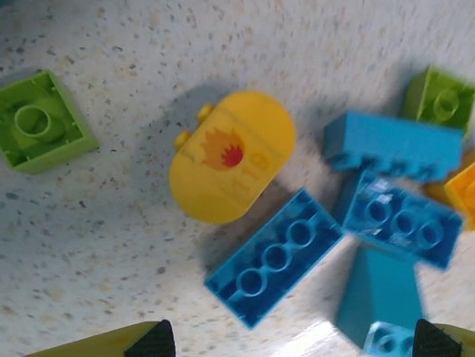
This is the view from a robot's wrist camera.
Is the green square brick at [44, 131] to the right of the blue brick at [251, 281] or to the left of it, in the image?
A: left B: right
A
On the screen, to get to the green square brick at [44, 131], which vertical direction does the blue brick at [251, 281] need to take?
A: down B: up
B
